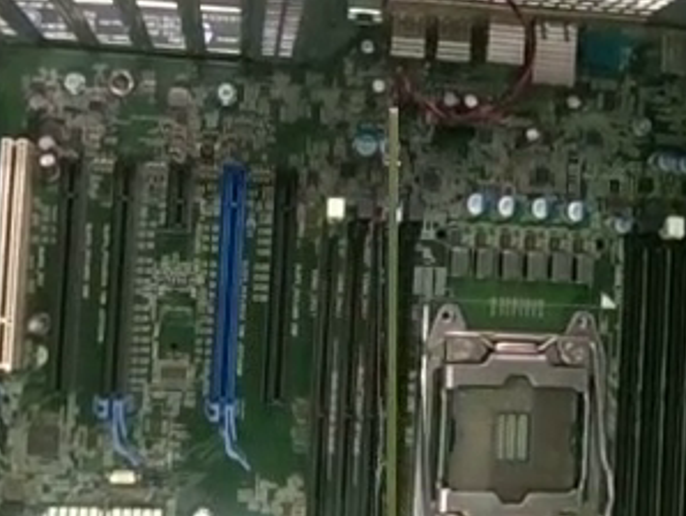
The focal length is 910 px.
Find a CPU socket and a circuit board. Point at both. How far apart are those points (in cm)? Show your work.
CPU socket: at (514, 404), depth ~ 35.9 cm
Circuit board: at (166, 461), depth ~ 34.5 cm
Difference across the image ~ 13.6 cm
Depth difference = 35.9 - 34.5 = 1.4 cm
Straight-line distance = sqrt(difference across the image**2 + depth difference**2) = sqrt(13.6**2 + 1.4**2) = 13.7 cm
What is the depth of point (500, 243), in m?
0.363
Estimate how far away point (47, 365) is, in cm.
34.0
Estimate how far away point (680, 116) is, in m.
0.376
